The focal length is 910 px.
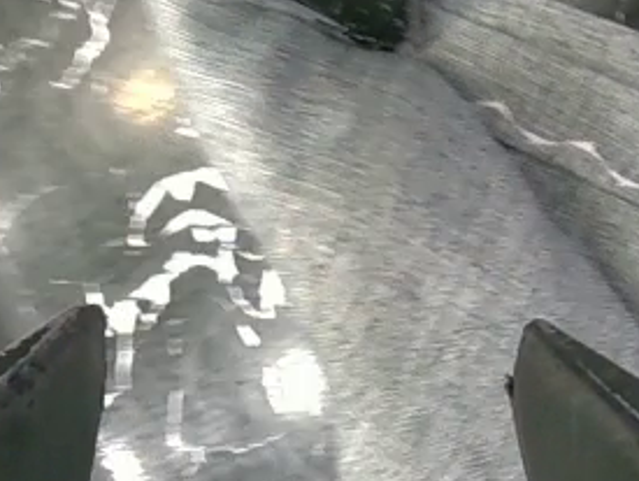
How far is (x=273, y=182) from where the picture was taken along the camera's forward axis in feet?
0.682

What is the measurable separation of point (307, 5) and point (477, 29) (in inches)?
1.94

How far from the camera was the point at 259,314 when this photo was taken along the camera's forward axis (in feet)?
0.827

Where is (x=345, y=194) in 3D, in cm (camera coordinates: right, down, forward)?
(0.6, -1.0, 20.2)

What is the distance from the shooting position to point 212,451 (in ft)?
0.865

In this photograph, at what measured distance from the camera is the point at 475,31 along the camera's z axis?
220mm

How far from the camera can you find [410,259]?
0.197m

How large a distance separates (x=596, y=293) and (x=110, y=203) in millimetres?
137

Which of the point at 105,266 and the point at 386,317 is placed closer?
the point at 386,317

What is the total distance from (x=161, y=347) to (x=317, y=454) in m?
0.054

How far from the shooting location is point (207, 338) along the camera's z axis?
10.18 inches

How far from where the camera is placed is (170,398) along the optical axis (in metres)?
0.266

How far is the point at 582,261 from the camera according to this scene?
0.208 m

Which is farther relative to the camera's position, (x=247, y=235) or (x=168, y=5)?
(x=247, y=235)

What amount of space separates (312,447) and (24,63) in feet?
0.455

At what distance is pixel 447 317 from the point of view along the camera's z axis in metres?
0.195

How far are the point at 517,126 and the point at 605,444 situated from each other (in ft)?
0.421

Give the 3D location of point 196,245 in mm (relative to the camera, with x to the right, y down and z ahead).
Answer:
(-35, 1, 255)

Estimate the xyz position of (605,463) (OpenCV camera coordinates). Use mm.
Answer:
(32, 25, 103)

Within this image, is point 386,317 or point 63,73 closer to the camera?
point 386,317

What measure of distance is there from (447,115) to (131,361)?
0.120 m
